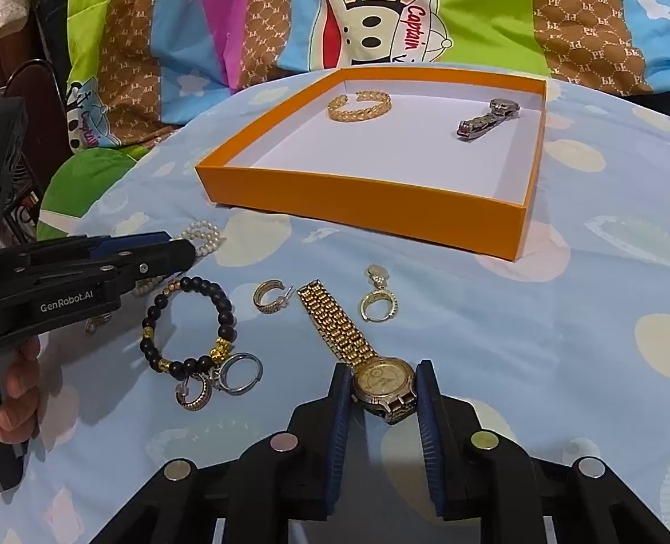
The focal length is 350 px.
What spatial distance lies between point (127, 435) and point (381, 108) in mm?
304

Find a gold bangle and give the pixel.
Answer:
(359, 106)

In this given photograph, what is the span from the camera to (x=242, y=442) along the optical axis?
4.88 inches

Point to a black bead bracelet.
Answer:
(187, 326)

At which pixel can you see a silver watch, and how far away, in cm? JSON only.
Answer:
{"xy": [488, 119], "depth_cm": 24.0}

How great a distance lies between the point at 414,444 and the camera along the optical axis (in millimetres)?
108

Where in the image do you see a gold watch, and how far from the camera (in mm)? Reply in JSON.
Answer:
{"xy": [365, 354], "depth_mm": 133}

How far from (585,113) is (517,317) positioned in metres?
0.252

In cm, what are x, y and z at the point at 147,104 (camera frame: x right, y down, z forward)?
(-36.5, -31.6, 55.0)

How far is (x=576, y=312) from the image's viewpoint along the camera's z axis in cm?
12.3

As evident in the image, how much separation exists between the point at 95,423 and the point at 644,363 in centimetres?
26.2

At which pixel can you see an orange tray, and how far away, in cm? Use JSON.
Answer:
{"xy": [377, 204], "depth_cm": 16.8}

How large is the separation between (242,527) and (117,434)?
0.436 feet

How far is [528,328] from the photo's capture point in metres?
0.125

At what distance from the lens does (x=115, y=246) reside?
0.193m

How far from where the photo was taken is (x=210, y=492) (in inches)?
2.54

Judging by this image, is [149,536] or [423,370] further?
[423,370]

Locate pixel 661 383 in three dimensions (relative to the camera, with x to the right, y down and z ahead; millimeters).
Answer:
(126, 43, 89)

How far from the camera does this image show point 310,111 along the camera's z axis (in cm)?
31.0

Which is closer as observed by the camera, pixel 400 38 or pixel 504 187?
pixel 504 187

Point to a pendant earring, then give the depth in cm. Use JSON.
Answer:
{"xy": [378, 298], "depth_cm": 15.4}

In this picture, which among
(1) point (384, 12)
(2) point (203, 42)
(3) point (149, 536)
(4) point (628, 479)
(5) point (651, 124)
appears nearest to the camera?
(3) point (149, 536)

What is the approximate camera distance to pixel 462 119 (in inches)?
10.19
